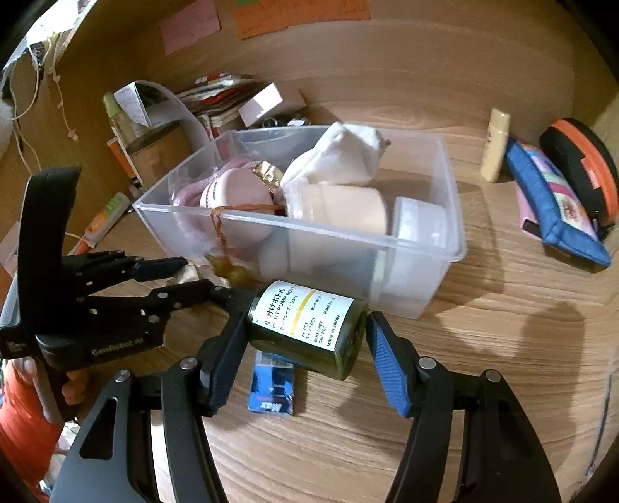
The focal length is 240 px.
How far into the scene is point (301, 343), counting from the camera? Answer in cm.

About 9.8 centimeters from the camera.

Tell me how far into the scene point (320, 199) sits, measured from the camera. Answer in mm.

About 147 millimeters from the camera.

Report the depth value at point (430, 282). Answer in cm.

It's about 11.8 centimeters away.

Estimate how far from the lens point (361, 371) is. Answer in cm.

The camera is 13.5 centimeters from point (361, 371).

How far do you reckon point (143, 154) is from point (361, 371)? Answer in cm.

The distance is about 34.9 centimeters.

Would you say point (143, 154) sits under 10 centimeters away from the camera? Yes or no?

No.

